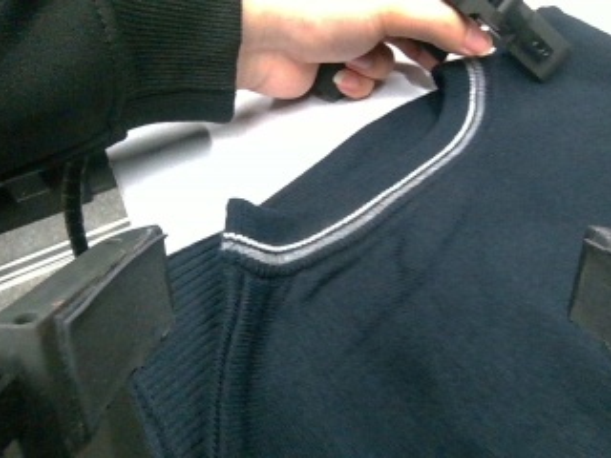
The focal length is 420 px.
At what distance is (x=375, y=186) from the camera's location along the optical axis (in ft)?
0.624

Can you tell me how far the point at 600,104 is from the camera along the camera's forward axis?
0.219 m

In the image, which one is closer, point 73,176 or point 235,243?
point 235,243

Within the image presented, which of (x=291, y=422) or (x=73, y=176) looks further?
(x=73, y=176)

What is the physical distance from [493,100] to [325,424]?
196mm

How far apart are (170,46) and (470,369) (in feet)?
0.603

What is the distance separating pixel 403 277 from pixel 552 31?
18.8 cm

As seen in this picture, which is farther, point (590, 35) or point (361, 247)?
point (590, 35)

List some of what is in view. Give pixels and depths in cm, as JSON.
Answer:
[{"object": "cloth", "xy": [505, 287], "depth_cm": 14.8}]

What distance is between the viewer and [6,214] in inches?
49.55

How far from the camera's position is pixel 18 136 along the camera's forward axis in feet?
0.596

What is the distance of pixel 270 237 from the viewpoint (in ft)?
0.548

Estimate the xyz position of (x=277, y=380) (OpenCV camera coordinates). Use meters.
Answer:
(-0.009, 0.049, 0.134)

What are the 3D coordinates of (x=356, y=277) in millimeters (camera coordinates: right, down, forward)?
(19, 19, 157)

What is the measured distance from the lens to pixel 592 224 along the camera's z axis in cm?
16.5

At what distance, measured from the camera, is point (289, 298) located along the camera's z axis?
0.153 metres

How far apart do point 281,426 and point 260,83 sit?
0.580ft

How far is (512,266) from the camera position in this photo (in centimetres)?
15.5
